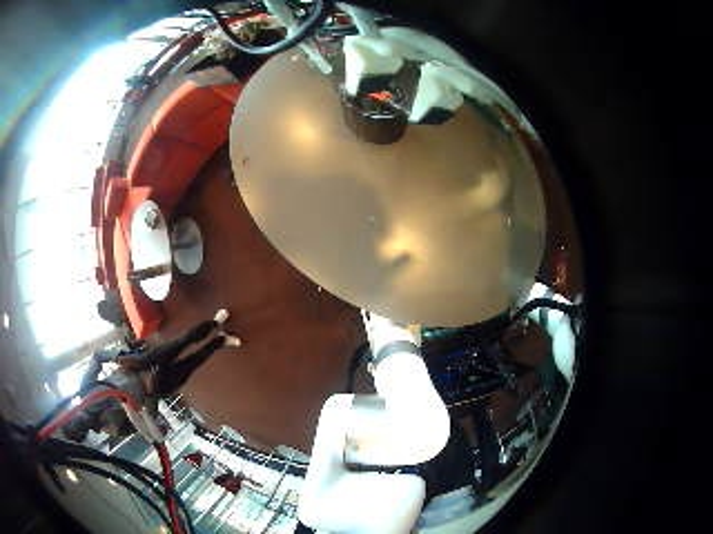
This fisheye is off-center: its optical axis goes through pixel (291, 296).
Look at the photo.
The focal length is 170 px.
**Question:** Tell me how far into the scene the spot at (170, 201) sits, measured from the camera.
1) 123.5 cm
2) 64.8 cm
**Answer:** 1) 123.5 cm

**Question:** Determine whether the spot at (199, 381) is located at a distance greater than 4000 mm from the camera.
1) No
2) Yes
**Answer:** 1) No

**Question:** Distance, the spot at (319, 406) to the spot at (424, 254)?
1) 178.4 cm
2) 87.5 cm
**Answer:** 1) 178.4 cm

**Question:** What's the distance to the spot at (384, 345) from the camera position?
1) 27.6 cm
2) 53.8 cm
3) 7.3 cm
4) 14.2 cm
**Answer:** 1) 27.6 cm

